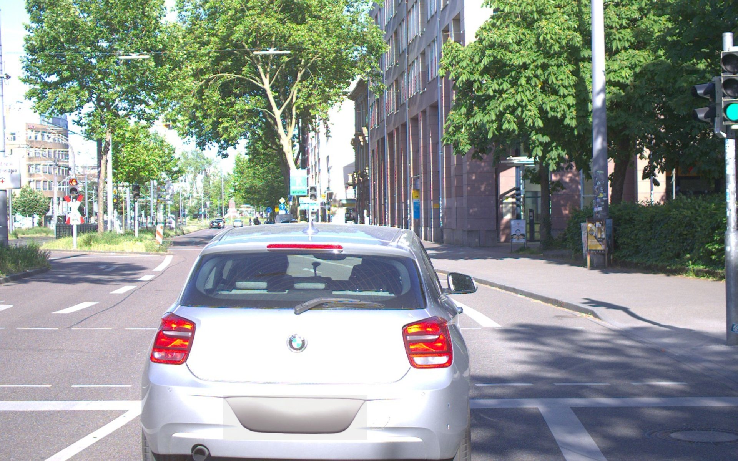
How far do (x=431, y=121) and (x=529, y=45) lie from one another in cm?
3920

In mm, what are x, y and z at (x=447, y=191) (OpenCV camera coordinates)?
(4382, -1847, 71078)

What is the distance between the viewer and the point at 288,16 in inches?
3034

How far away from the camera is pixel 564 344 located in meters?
15.5

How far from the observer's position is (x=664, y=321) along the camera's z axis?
1848 centimetres

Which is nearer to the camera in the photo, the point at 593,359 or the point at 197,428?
the point at 197,428

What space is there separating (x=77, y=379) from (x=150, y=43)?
47792 mm

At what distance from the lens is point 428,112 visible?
77225mm

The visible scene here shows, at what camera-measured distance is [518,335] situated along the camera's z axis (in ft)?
54.7

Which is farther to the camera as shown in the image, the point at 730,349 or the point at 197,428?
the point at 730,349

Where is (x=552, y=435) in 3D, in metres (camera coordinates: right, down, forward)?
(1.26, 1.41, 8.90)

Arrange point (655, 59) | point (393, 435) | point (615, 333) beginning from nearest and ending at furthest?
point (393, 435) → point (615, 333) → point (655, 59)

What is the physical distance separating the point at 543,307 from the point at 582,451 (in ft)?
45.4

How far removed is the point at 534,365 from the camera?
44.0 ft

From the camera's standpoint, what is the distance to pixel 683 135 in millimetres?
35408

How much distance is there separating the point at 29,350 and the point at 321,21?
64231 mm

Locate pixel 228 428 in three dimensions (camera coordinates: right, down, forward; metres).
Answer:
(-0.71, 1.04, 6.79)

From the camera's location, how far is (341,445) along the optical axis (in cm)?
694

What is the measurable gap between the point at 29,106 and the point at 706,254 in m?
45.5

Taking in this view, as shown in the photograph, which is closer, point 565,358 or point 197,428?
point 197,428

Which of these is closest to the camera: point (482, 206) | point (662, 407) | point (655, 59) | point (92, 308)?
point (662, 407)

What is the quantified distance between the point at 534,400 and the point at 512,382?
4.02ft

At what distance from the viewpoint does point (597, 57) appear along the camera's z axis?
127 feet
